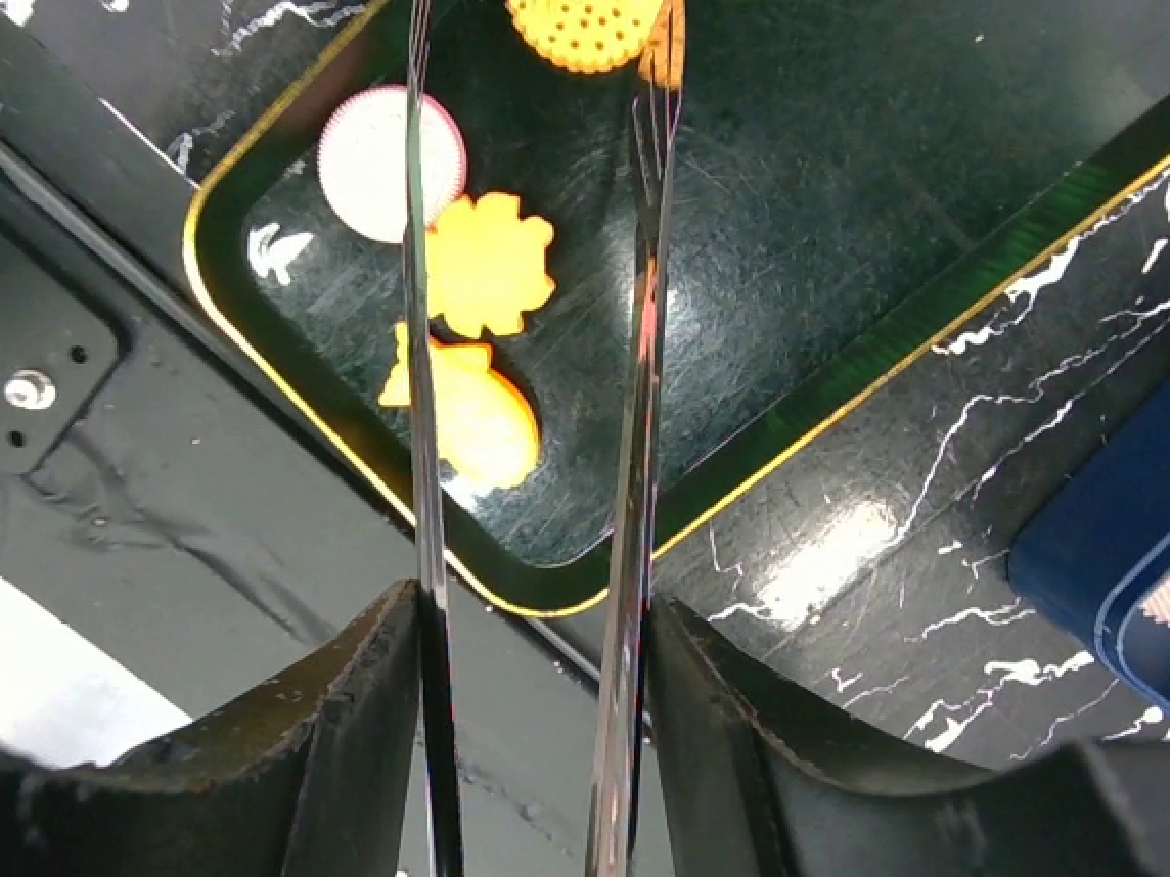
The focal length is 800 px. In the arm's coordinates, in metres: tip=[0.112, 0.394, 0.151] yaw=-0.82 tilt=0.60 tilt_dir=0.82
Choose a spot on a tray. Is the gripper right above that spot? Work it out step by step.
Tray: at (804, 305)
Going straight down, the gripper lands at: (557, 449)
Error right in the image ≈ 0.081 m
Error up in the image ≈ 0.049 m
Image right, in the arm's axes = (cos(yaw), sin(yaw)) = (cos(-0.82), sin(-0.82)) = (0.682, -0.731)
Image up, in the arm's axes = (-sin(yaw), cos(yaw)) = (0.731, 0.682)
Move = error right × image right + error up × image up = 0.081 × (0.682, -0.731) + 0.049 × (0.731, 0.682) = (0.091, -0.026) m
New position = tip + move = (0.112, 0.394) + (0.091, -0.026) = (0.203, 0.368) m
Distance to move = √(0.091² + (-0.026)²) = 0.095 m
Lined up (within 0.02 m)? 0.095 ≥ 0.02, so no
